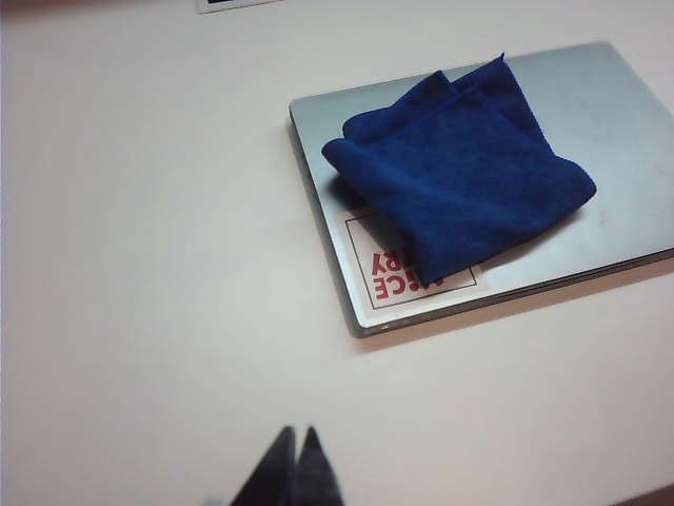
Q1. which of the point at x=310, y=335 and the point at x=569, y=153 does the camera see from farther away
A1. point at x=569, y=153

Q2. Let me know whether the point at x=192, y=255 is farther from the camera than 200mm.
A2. yes

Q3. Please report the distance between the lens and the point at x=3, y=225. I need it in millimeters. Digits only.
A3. 386

